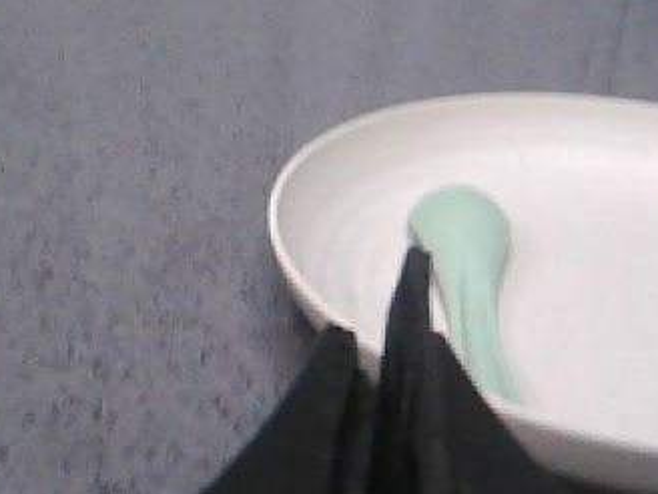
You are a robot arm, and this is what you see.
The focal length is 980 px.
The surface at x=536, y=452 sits 22.9 centimeters from the camera.
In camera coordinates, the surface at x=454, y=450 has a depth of 8.9 centimeters.
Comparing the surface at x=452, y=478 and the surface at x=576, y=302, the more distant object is the surface at x=576, y=302.
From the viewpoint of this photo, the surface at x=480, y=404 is 10.0 centimeters away.
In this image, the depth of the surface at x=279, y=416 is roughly 9.9 centimeters.
